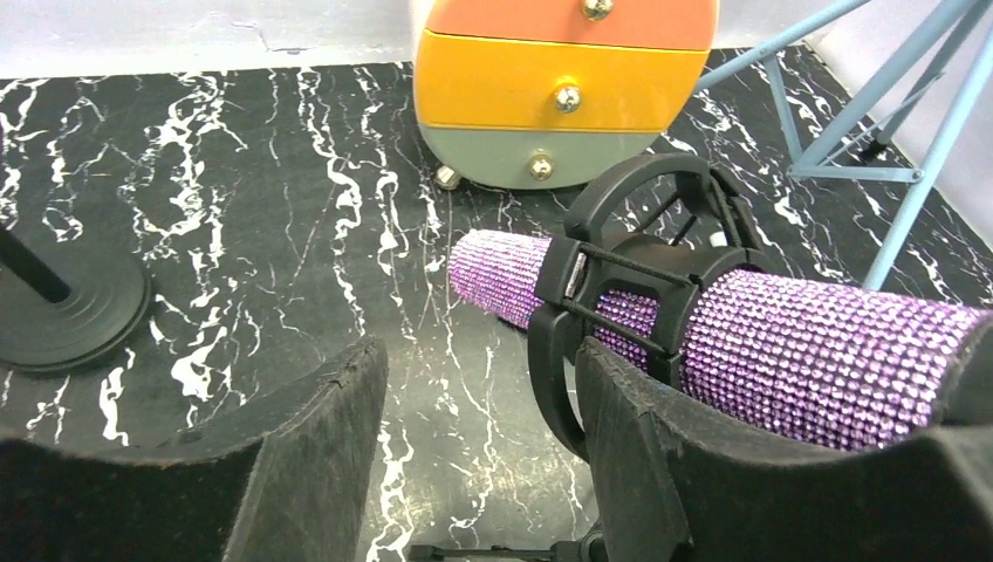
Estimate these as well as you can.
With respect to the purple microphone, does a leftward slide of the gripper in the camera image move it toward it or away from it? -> away from it
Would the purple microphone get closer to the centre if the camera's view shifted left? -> no
